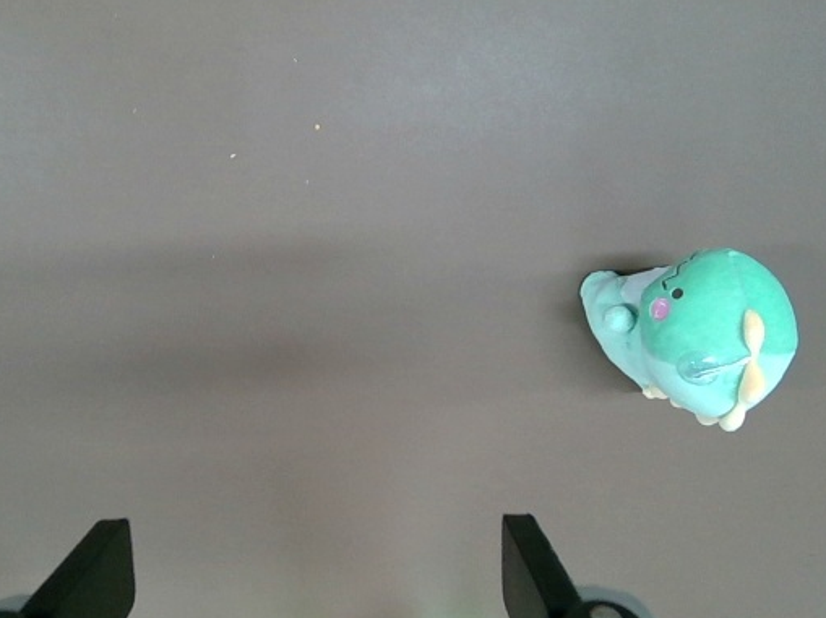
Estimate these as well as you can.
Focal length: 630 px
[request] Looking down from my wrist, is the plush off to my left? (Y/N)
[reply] N
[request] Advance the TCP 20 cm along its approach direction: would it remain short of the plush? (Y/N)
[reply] Y
